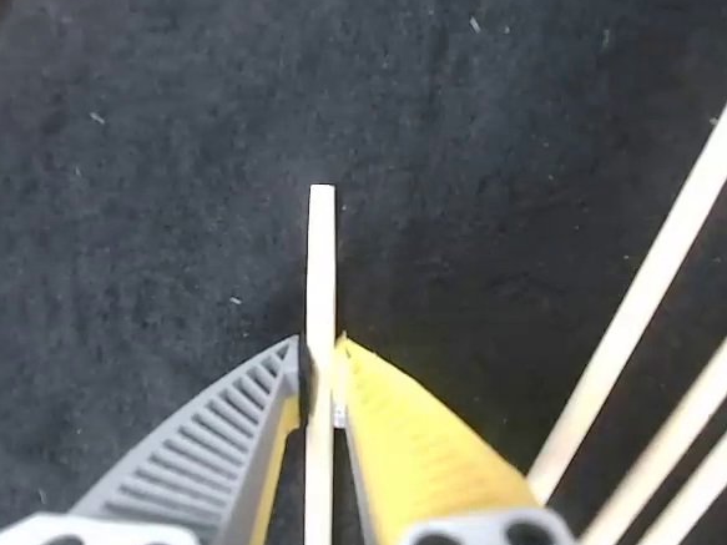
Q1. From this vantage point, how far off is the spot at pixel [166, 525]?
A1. The spot at pixel [166, 525] sits 8 centimeters from the camera.

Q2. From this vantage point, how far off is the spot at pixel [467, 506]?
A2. The spot at pixel [467, 506] sits 9 centimeters from the camera.

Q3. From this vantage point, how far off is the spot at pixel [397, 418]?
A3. The spot at pixel [397, 418] sits 11 centimeters from the camera.

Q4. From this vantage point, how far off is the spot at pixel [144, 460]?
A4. The spot at pixel [144, 460] sits 9 centimeters from the camera.

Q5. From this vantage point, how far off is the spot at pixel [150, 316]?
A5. The spot at pixel [150, 316] sits 14 centimeters from the camera.

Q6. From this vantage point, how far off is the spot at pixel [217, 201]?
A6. The spot at pixel [217, 201] sits 14 centimeters from the camera.

